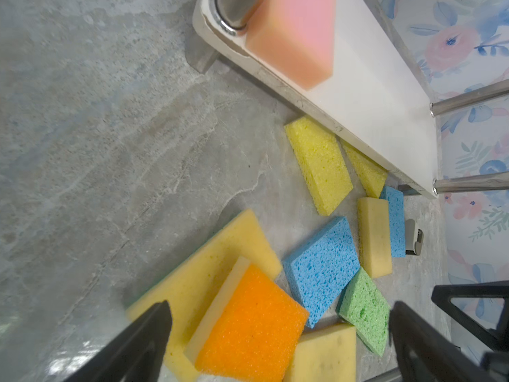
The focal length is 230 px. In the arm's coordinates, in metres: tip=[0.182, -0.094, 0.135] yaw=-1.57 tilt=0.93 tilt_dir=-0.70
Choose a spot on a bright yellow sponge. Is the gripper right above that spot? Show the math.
Bright yellow sponge: pixel (315, 145)
Spot straight below the gripper: (190, 274)
Offset right in the image ≈ 0.150 m
Offset up in the image ≈ 0.129 m
Image right, in the arm's axes = (cos(yaw), sin(yaw)) = (cos(-1.57), sin(-1.57)) = (0.001, -1.000)
Image up, in the arm's axes = (-sin(yaw), cos(yaw)) = (1.000, 0.001)
Move = offset right × image right + offset up × image up = 0.150 × (0.001, -1.000) + 0.129 × (1.000, 0.001) = (0.129, -0.150) m
New position = tip + move = (0.182, -0.094) + (0.129, -0.150) = (0.311, -0.244) m
Length of the move = √(0.129² + (-0.150)²) = 0.198 m
Lined up (within 0.02 m)? 0.198 ≥ 0.02, so no
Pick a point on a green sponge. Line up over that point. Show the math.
Green sponge: pixel (363, 308)
Spot straight below the gripper: (190, 274)
Offset right in the image ≈ 0.246 m
Offset up in the image ≈ -0.071 m
Image right, in the arm's axes = (cos(yaw), sin(yaw)) = (cos(-1.57), sin(-1.57)) = (0.001, -1.000)
Image up, in the arm's axes = (-sin(yaw), cos(yaw)) = (1.000, 0.001)
Move = offset right × image right + offset up × image up = 0.246 × (0.001, -1.000) + (-0.071) × (1.000, 0.001) = (-0.071, -0.246) m
New position = tip + move = (0.182, -0.094) + (-0.071, -0.246) = (0.111, -0.340) m
Length of the move = √((-0.071)² + (-0.246)²) = 0.256 m
Lined up before the move (within 0.02 m)? 0.256 ≥ 0.02, so no
